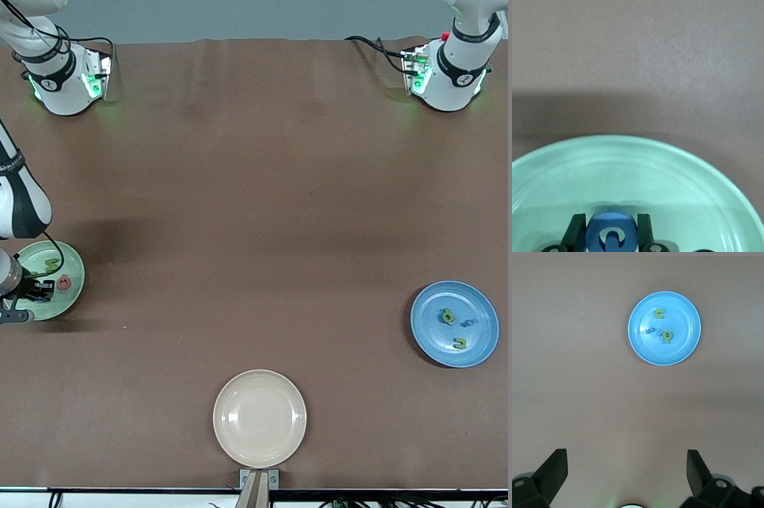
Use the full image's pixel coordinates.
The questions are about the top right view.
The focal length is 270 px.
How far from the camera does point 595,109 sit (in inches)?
6.33

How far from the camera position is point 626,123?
0.535ft

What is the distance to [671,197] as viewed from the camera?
16.4cm

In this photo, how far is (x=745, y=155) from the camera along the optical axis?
0.170 metres

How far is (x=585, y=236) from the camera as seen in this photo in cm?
14.7

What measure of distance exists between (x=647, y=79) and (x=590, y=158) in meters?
0.058

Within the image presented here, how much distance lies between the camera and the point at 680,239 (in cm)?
16.9

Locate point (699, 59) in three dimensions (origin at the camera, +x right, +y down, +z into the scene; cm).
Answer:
(3.7, -4.0, 16.2)

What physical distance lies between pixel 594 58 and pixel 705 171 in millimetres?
92

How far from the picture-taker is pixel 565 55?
0.156 meters

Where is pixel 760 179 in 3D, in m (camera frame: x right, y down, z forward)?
(0.079, 0.035, 0.173)

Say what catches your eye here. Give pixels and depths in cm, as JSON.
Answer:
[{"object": "blue letter", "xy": [610, 237], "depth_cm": 14.4}]

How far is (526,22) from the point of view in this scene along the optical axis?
6.01 inches

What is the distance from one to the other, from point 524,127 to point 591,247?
0.082m

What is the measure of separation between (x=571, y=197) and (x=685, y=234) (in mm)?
76
